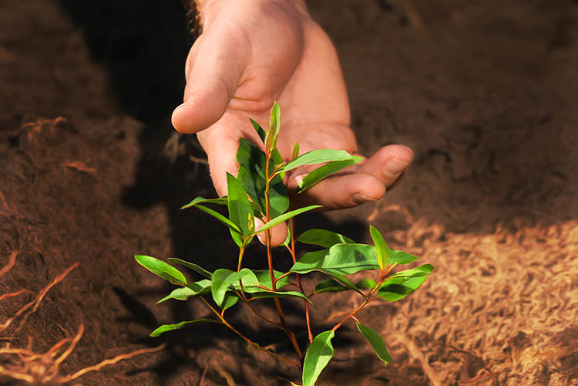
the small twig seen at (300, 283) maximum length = 3 in
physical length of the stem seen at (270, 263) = 5 in
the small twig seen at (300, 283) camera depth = 16 in
